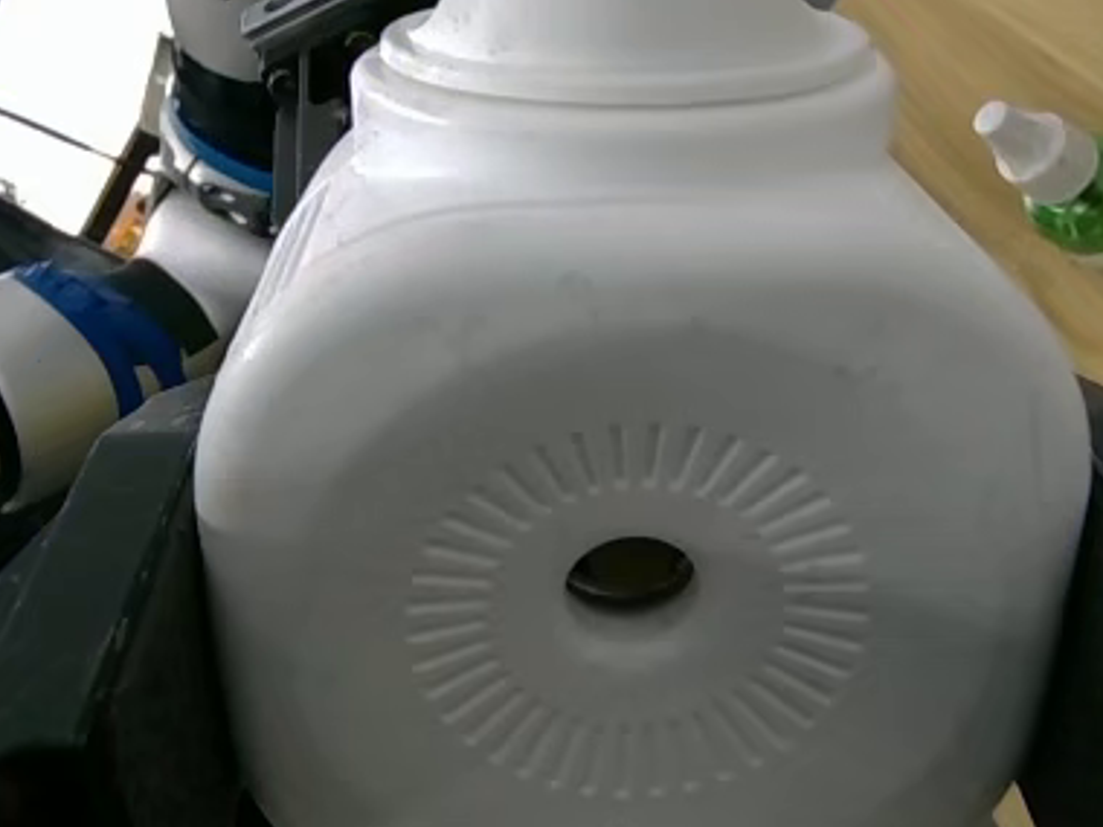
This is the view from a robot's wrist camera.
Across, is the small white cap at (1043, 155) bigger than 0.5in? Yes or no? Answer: yes
